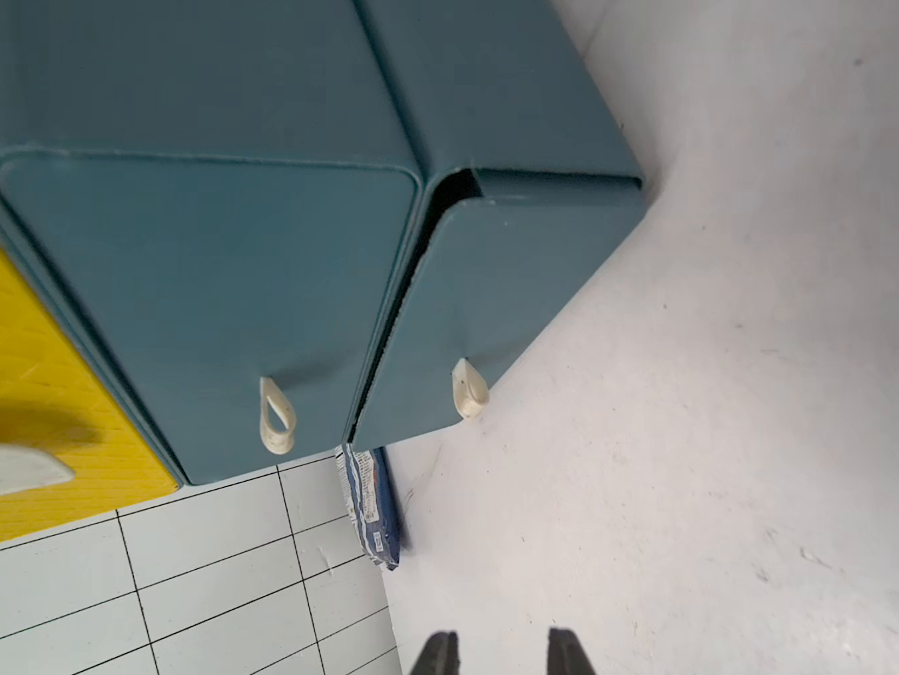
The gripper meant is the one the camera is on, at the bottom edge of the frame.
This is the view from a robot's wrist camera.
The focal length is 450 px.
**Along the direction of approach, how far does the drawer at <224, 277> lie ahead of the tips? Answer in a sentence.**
The approach-axis offset between the TCP and the drawer at <224, 277> is 41 millimetres.

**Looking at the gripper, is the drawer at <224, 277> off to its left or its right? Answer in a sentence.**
Relative to the gripper, the drawer at <224, 277> is on the left.

